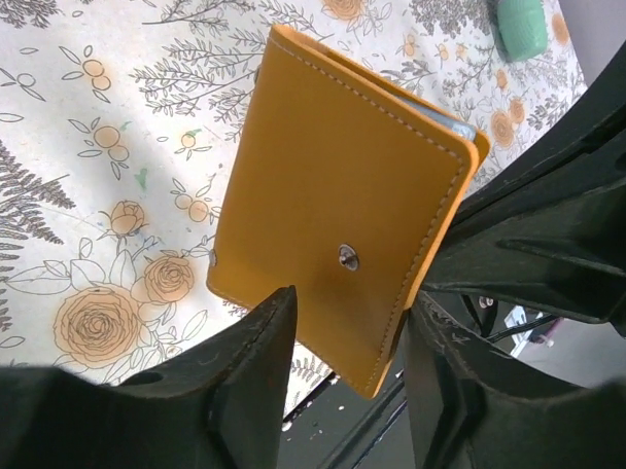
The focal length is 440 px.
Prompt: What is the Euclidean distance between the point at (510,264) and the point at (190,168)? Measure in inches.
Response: 7.5in

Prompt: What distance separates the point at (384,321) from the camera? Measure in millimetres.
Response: 136mm

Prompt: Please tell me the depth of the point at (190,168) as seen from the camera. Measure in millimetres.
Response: 269mm

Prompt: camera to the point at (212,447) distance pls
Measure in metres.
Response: 0.061m

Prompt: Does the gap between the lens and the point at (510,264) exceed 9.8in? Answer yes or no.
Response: no

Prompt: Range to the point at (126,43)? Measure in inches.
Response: 10.1in

